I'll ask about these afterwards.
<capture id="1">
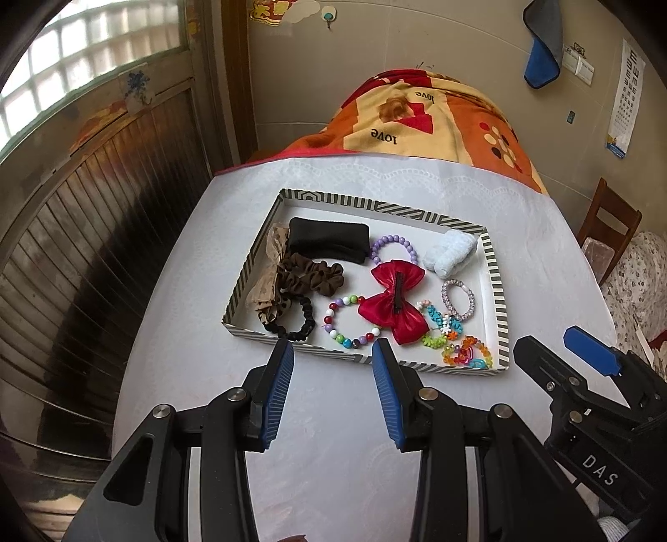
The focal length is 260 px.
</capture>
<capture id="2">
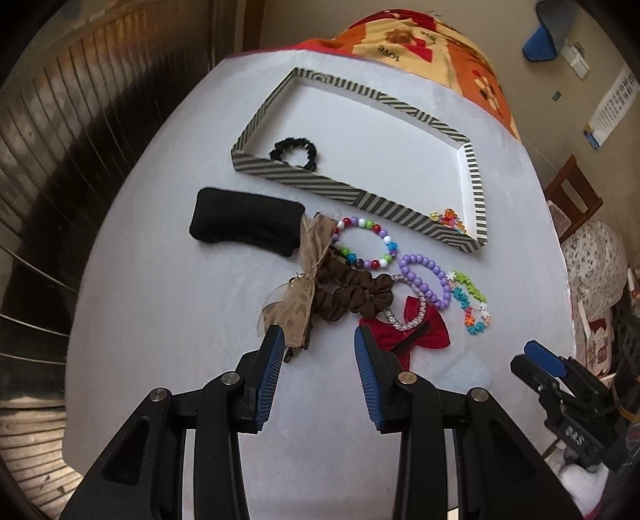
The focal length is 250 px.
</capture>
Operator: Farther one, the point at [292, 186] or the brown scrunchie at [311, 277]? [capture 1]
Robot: the point at [292, 186]
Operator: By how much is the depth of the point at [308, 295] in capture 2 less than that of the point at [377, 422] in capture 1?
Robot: 3.9 centimetres
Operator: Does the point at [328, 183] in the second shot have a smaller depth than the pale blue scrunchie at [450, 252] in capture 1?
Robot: yes
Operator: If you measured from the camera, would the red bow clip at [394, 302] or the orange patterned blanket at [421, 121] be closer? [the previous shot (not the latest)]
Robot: the red bow clip
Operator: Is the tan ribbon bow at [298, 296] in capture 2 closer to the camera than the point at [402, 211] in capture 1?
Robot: yes
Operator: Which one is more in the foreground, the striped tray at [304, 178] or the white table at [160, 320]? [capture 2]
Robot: the white table
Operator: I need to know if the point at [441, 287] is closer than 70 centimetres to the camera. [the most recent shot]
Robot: yes
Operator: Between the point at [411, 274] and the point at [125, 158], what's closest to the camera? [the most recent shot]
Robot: the point at [411, 274]
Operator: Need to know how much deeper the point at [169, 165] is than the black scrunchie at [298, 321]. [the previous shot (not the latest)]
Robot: 12.3 centimetres
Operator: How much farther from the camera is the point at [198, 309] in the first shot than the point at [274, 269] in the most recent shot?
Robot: 6.7 centimetres
